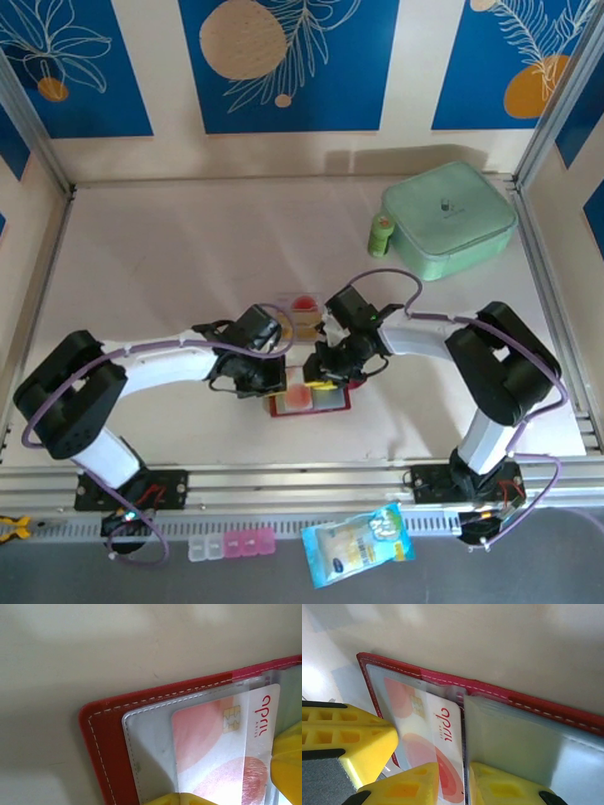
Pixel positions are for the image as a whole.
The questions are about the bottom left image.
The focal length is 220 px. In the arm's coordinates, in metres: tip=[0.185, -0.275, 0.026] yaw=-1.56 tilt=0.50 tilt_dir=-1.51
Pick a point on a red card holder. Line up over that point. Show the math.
Red card holder: pixel (102, 735)
Going straight down, the gripper lands at: (170, 792)
Offset right in the picture ~ -0.026 m
Offset up in the picture ~ 0.037 m
Picture right, in the arm's axes = (cos(yaw), sin(yaw)) = (cos(-1.56), sin(-1.56)) = (0.011, -1.000)
Picture up, in the arm's axes = (-sin(yaw), cos(yaw)) = (1.000, 0.011)
Move = offset right * picture right + offset up * picture up = -0.026 * (0.011, -1.000) + 0.037 * (1.000, 0.011) = (0.037, 0.026) m
Goal = tip + move = (0.185, -0.275) + (0.037, 0.026) = (0.222, -0.249) m
Length of the move = sqrt(0.037**2 + 0.026**2) = 0.045 m
Lined up before the move (within 0.02 m)? 0.045 >= 0.02, so no
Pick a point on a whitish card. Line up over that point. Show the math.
Whitish card: pixel (220, 757)
Going straight down, the gripper lands at: (170, 792)
Offset right in the picture ~ 0.024 m
Offset up in the picture ~ 0.014 m
Picture right, in the arm's axes = (cos(yaw), sin(yaw)) = (cos(-1.56), sin(-1.56)) = (0.011, -1.000)
Picture up, in the arm's axes = (-sin(yaw), cos(yaw)) = (1.000, 0.011)
Move = offset right * picture right + offset up * picture up = 0.024 * (0.011, -1.000) + 0.014 * (1.000, 0.011) = (0.014, -0.024) m
Goal = tip + move = (0.185, -0.275) + (0.014, -0.024) = (0.199, -0.299) m
Length of the move = sqrt(0.014**2 + (-0.024)**2) = 0.028 m
Lined up before the move (within 0.02 m)? 0.028 >= 0.02, so no
